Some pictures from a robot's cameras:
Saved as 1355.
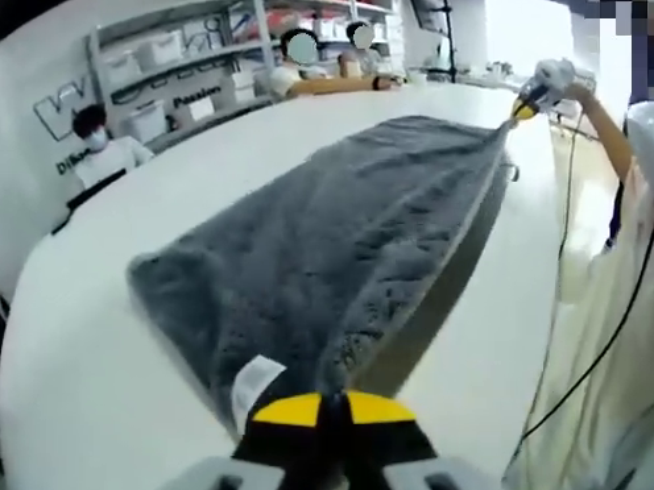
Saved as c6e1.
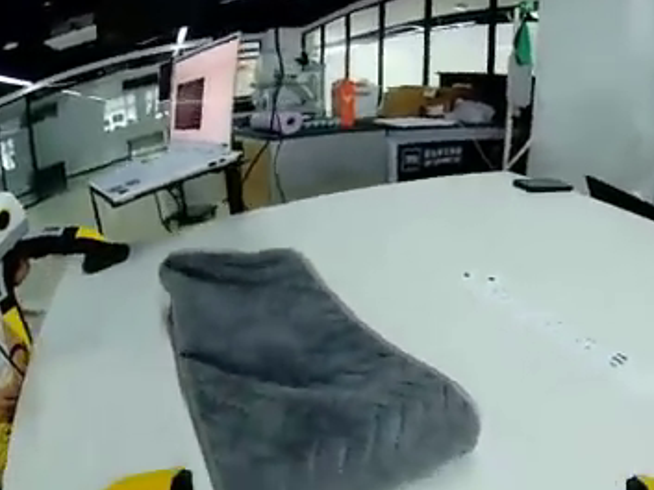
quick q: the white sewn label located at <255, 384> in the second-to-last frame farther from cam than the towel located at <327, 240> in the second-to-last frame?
No.
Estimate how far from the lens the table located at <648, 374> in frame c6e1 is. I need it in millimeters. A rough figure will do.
262
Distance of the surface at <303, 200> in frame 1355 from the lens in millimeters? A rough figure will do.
314
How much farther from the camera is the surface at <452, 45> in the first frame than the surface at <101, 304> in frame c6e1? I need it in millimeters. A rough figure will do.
1058
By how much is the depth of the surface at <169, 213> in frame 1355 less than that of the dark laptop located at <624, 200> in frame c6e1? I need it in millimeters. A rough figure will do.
376
